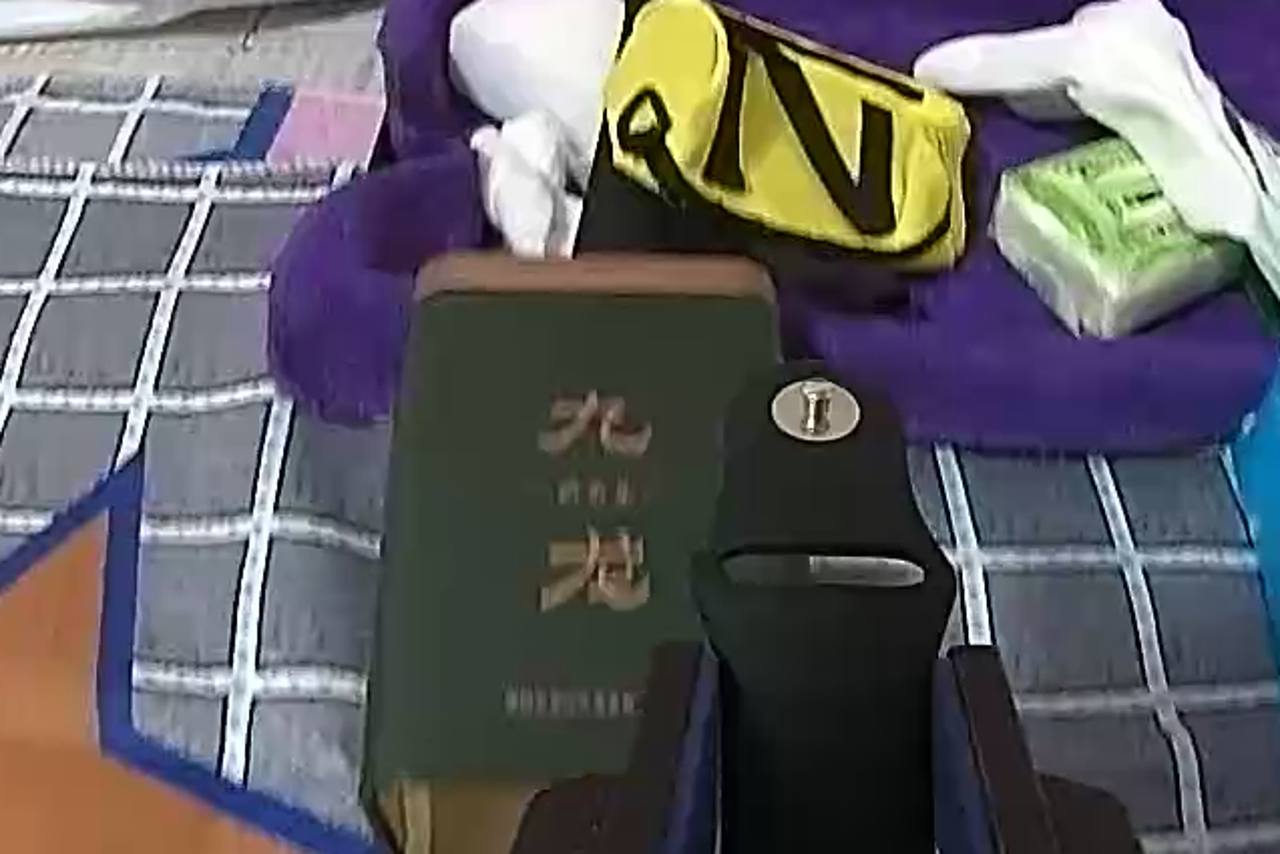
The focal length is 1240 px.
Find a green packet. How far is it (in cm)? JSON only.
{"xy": [1114, 232], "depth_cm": 34.2}
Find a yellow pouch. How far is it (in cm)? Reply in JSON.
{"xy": [792, 151], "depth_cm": 33.6}
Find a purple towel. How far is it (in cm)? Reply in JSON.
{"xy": [1043, 362], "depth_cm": 30.0}
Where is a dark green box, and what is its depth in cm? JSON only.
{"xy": [551, 543], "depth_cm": 21.2}
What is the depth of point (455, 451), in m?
0.222
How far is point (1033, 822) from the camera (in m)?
0.090
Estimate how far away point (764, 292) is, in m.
0.264
